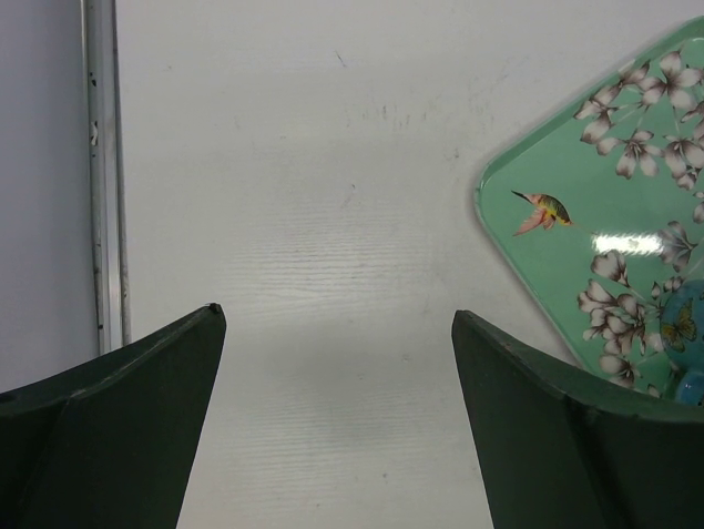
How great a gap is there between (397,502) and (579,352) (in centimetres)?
20.0

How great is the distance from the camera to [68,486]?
71mm

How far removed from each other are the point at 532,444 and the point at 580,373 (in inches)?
0.70

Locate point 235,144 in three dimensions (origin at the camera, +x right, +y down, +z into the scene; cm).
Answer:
(-10.0, -10.3, 37.4)

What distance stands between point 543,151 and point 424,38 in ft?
0.485

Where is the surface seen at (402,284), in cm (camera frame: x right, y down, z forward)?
(4.3, 1.7, 37.2)

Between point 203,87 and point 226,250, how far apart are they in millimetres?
144

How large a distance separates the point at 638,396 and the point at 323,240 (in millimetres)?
307

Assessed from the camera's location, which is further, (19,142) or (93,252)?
(93,252)

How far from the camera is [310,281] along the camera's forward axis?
0.368m

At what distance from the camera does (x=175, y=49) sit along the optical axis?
1.239 feet

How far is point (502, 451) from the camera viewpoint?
0.100 meters

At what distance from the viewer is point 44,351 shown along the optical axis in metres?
0.328

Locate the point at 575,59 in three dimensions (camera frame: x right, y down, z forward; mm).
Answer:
(206, -188, 399)

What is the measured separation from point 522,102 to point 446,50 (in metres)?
0.083

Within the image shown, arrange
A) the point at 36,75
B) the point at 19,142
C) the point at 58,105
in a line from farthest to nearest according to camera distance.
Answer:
the point at 58,105 > the point at 36,75 > the point at 19,142

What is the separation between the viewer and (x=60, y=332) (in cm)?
35.0

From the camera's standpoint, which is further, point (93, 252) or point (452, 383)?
point (93, 252)

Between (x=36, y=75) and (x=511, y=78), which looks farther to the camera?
(x=511, y=78)

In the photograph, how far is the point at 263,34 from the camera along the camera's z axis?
15.10 inches

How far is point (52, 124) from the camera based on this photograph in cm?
35.8

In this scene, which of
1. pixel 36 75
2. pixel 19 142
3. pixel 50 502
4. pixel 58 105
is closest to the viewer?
pixel 50 502

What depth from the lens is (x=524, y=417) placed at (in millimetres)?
87
